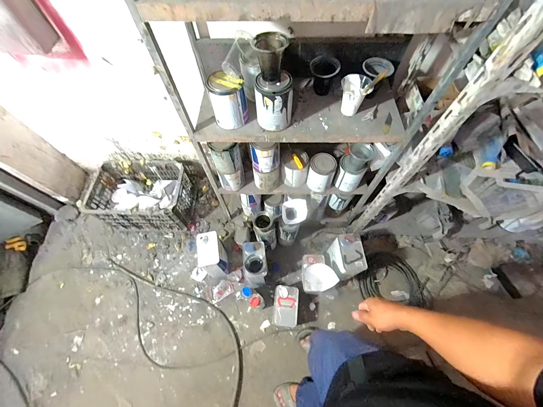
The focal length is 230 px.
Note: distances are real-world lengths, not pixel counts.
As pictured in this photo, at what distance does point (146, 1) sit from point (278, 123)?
0.401 metres

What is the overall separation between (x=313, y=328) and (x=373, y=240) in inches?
23.55

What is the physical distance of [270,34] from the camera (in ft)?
1.890

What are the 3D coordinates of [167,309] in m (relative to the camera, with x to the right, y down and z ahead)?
(-0.557, 0.568, 1.255)

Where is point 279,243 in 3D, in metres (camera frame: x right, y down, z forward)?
(0.046, 0.237, 1.385)

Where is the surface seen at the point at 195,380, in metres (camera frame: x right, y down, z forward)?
(-0.364, 0.846, 1.119)

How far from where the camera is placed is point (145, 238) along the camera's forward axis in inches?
57.30

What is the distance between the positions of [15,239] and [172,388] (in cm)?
127.4

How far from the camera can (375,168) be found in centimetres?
92.9

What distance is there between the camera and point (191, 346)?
118.3 centimetres

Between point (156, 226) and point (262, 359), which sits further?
point (156, 226)

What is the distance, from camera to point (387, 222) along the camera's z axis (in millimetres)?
1370

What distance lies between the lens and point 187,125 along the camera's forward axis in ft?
2.340

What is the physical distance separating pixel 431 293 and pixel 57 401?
1.894 metres

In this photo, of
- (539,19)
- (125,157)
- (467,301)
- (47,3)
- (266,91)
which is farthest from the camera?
(125,157)

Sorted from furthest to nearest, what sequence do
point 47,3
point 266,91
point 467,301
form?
point 467,301 > point 47,3 > point 266,91

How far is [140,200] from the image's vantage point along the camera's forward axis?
56.03 inches

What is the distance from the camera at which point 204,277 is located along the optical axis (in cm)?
133.3

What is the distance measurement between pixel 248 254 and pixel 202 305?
0.427 metres

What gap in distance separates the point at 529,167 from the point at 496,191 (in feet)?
0.475

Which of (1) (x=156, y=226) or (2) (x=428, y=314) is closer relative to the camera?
(2) (x=428, y=314)

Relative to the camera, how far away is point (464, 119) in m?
0.565

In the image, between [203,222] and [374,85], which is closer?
[374,85]
